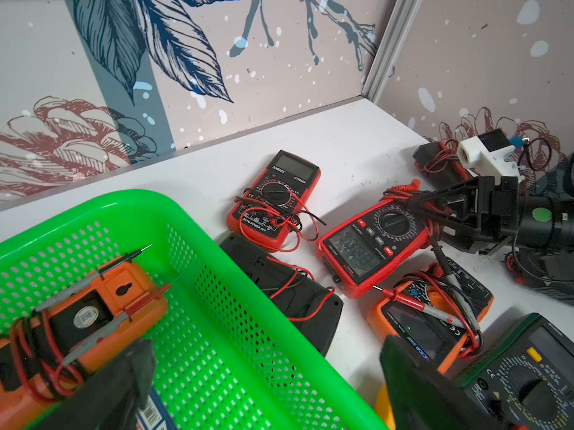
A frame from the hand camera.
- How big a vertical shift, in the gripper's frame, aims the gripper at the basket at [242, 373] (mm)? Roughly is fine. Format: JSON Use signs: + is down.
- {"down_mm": 170}
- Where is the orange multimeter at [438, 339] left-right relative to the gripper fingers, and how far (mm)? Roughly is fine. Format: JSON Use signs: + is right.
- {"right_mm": 183}
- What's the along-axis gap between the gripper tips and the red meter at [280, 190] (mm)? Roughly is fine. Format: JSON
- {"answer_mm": 287}
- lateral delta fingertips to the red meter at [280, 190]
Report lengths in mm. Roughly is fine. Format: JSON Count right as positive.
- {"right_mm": 20}
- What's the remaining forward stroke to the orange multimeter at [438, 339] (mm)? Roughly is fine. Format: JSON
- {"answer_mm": 110}
